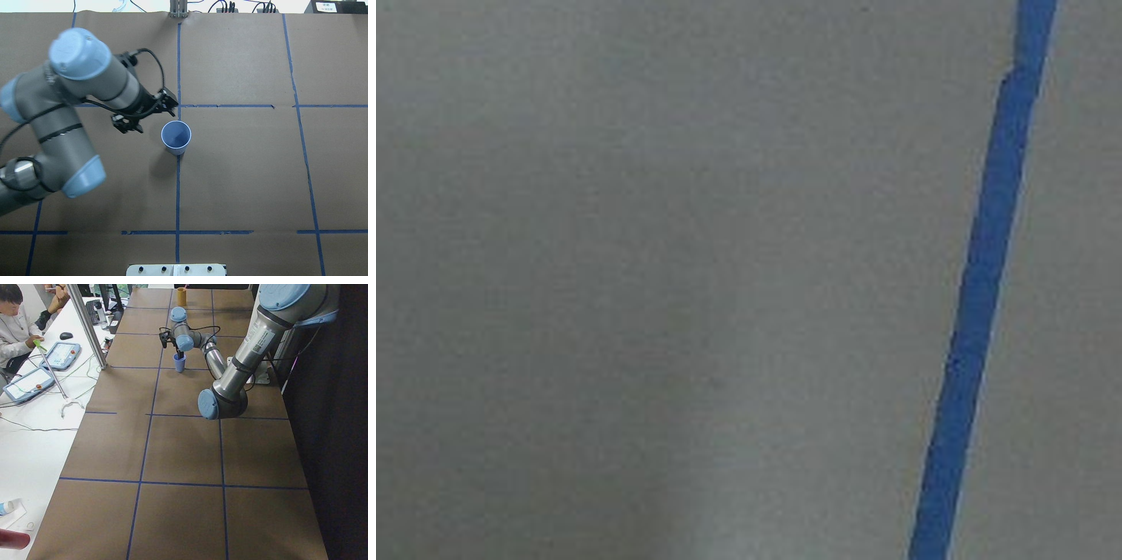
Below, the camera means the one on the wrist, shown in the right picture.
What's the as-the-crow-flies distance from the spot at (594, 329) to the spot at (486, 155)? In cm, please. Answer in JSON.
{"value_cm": 5.4}
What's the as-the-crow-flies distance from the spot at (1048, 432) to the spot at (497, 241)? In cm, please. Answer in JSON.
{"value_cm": 15.1}
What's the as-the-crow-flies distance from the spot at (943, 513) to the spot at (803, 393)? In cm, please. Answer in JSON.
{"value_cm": 4.7}
